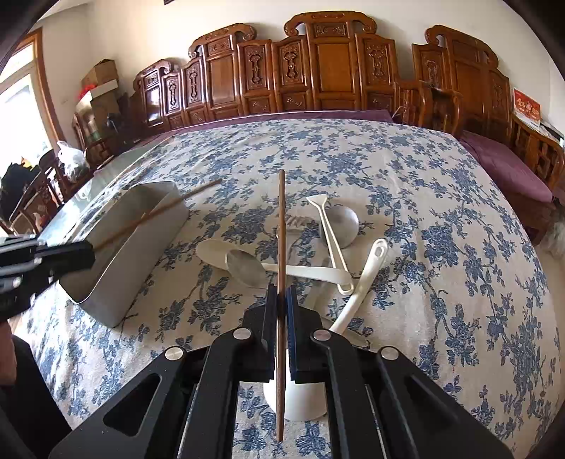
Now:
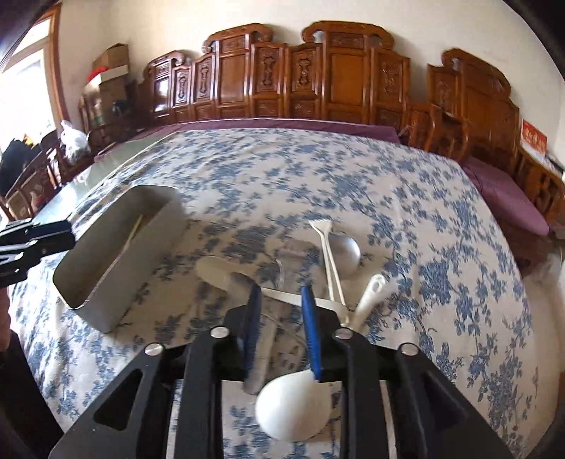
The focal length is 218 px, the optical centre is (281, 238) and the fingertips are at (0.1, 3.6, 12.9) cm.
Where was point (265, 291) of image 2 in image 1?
[266, 266]
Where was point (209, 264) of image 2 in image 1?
[210, 247]
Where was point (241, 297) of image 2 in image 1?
[243, 274]
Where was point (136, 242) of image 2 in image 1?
[136, 235]
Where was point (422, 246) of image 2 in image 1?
[422, 212]
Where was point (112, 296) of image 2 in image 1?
[117, 289]
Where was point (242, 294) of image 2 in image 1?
[244, 271]
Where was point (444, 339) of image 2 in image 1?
[457, 301]
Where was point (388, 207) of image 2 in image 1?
[384, 179]
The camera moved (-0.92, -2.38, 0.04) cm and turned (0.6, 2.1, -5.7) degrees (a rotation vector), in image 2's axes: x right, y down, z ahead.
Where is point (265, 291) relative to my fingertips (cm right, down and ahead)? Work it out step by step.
Same point in image 1: (266, 266)
Lens distortion: small
Without the rotation = (266, 266) rotated by (-0.6, -2.1, 5.7) degrees = (255, 266)
Disparity in y = 266 - 291 = -25 px
Pixels from centre = 266 - 238 = 28 px
Depth = (focal length · move down - pixels from centre · move ahead) / disparity = (218 · (-2.38) - 28 · 0.04) / (-25) = (-518.84 - 1.12) / (-25) = -519.96 / (-25) = 20.8 cm
Right of the camera ≈ -1.6 cm
Down from the camera ≈ 5.2 cm
From the fingertips = (right, down, depth) - fingertips = (-1.6, 5.2, 20.8) - (0.1, 3.6, 12.9) = (-1.7, 1.6, 7.9) cm
Between the fingers? no
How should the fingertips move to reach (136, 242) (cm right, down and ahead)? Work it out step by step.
Same point in image 1: (136, 235)
Lens distortion: too large to triangulate
Depth by eye ≈ 20.1 cm
Right of the camera ≈ -15.9 cm
Down from the camera ≈ 0.4 cm
From the fingertips = (right, down, depth) - fingertips = (-15.9, 0.4, 20.1) - (0.1, 3.6, 12.9) = (-16.0, -3.2, 7.2) cm
Between the fingers? no
